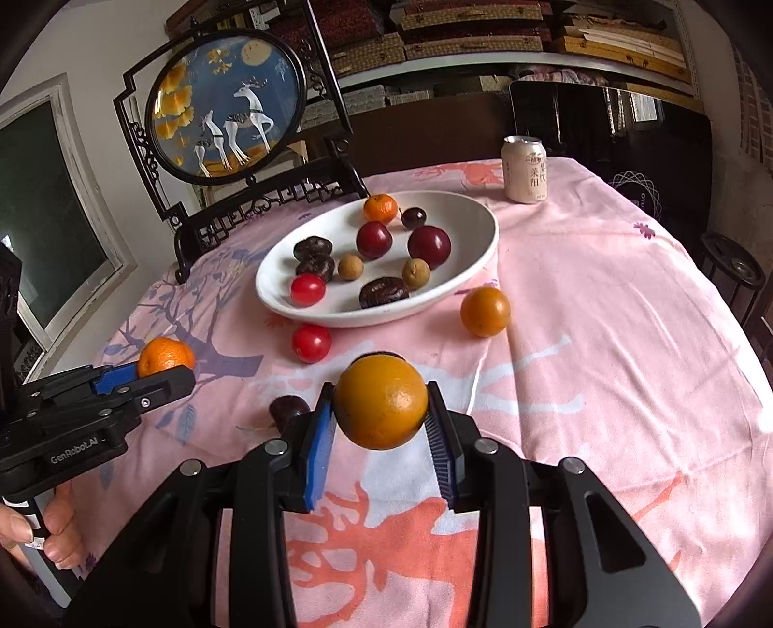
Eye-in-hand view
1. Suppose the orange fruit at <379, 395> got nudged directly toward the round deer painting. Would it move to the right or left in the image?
left
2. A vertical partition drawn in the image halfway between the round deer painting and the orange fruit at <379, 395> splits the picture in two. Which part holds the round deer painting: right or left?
left
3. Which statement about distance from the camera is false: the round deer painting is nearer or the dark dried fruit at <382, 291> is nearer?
the round deer painting is nearer
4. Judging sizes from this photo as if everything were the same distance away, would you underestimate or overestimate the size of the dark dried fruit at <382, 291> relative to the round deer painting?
overestimate
